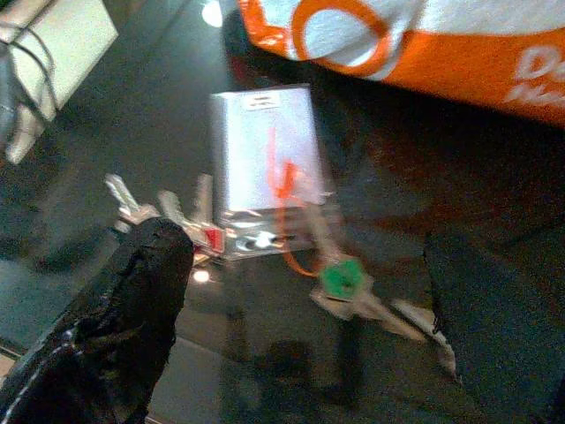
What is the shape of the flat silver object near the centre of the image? The flat silver object is rectangular.
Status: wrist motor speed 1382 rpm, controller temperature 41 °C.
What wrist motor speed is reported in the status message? 1382 rpm
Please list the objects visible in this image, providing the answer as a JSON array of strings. ["keys with a red piece", "keys with a green piece", "orange cord loop", "flat silver rectangular object", "orange and white package", "dark cables", "dark glossy surface", "two dark gripper fingers"]
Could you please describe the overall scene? Two groups of keys lie on a dark, glossy surface near a flat silver rectangular object, with an orange cord loop beside them. An orange and white package is at the top right, and dark cables are visible at the top left. Two dark gripper fingers extend into view from the lower left and lower right, and the image is somewhat blurry.
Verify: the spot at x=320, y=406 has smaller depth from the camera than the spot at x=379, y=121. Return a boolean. True
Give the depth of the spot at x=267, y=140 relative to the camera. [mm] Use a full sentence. The spot at x=267, y=140 has a depth from the camera of 192 millimetres.
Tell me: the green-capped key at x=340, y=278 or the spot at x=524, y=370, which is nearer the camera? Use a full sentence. Of the two, the green-capped key at x=340, y=278 and the spot at x=524, y=370, the one nearest the camera is the spot at x=524, y=370.
